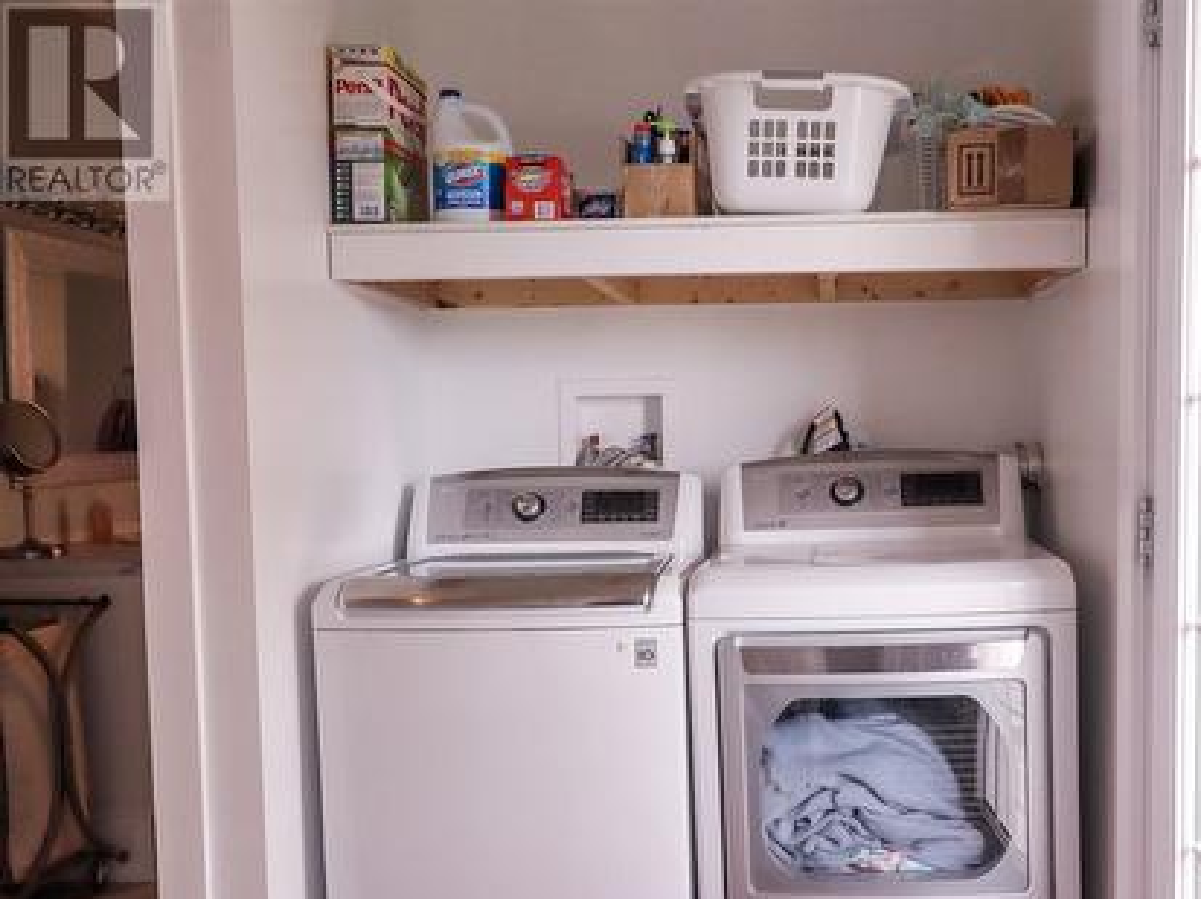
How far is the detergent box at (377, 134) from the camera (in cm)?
217.4
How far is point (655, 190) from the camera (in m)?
2.170
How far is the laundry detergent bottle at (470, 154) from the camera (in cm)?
217.6
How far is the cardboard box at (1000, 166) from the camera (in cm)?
204.7
